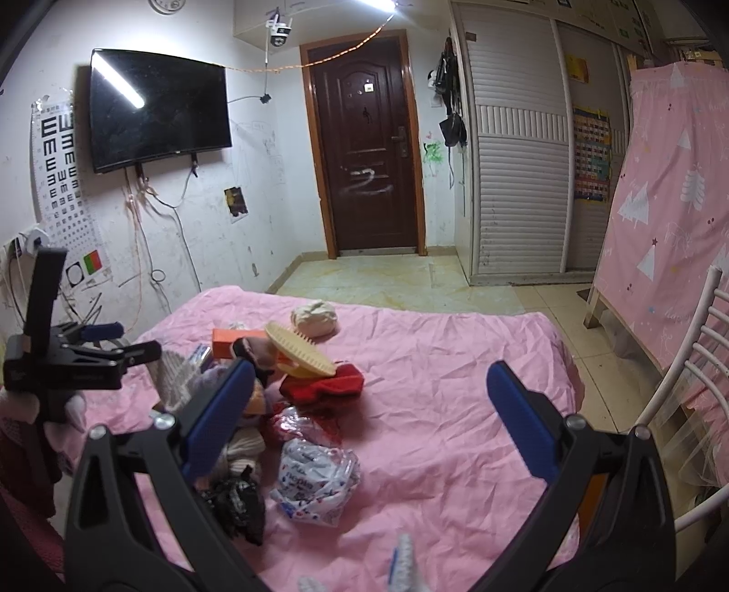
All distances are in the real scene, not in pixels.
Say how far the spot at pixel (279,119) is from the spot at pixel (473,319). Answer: 248 centimeters
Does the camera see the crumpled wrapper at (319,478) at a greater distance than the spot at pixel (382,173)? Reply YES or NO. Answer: NO
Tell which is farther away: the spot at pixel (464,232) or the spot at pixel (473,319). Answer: The spot at pixel (464,232)
